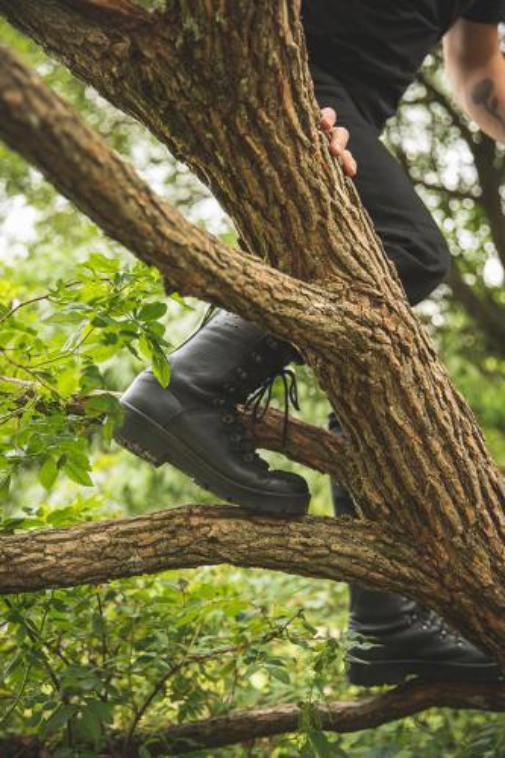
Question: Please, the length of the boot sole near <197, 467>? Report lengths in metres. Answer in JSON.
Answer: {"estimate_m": 0.29}

